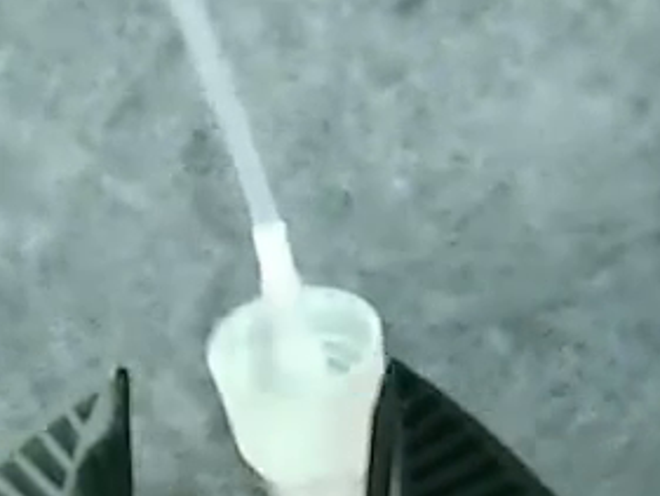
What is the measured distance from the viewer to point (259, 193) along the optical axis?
0.148 meters

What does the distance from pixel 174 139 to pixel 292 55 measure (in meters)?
0.021

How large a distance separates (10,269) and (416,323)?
6.3 centimetres

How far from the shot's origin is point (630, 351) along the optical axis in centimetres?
15.1

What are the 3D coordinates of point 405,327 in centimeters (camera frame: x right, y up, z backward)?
(1.1, -1.2, -15.4)

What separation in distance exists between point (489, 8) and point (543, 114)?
0.050 ft

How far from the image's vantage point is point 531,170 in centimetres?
14.1

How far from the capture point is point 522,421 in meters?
0.159

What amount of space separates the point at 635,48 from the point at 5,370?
0.107m

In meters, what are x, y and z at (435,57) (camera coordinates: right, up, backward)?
(0.013, 0.024, -0.136)

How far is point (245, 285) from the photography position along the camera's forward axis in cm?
15.5

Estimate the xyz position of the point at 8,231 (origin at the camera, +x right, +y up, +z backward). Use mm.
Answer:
(-49, 3, -158)

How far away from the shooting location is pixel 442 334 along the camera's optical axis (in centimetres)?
15.4

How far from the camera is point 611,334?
0.150m

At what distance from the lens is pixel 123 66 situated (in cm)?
14.3

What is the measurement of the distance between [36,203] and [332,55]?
5.0 cm

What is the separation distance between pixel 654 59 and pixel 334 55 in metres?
0.039

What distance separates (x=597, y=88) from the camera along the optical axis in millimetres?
135
